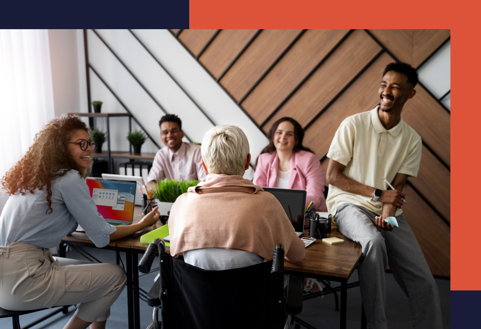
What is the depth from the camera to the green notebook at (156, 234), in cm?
187.8
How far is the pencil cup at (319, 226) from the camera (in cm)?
187.3
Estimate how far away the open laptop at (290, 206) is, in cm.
192.1
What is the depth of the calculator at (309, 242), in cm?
180.1
